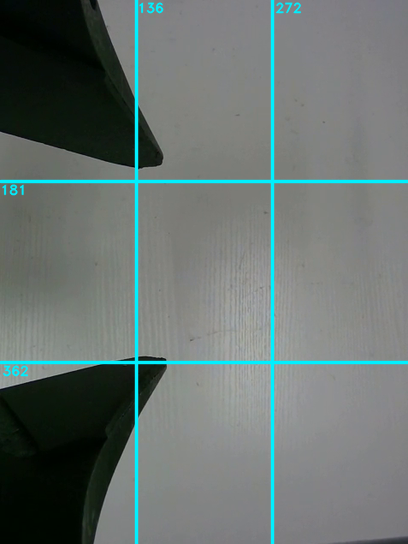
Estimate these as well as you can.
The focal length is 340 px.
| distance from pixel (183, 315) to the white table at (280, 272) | 9.0 centimetres |
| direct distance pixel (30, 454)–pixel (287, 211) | 26.3 centimetres |
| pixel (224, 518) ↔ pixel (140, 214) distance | 26.2 centimetres |
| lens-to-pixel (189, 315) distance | 27.9 centimetres |
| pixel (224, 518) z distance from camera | 27.9 centimetres |
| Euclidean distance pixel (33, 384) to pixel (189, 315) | 17.3 centimetres |
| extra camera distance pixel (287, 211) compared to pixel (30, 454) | 22.2 centimetres |
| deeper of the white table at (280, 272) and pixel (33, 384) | The white table at (280, 272) |
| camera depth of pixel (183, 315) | 27.9 centimetres |
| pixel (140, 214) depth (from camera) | 27.7 centimetres |
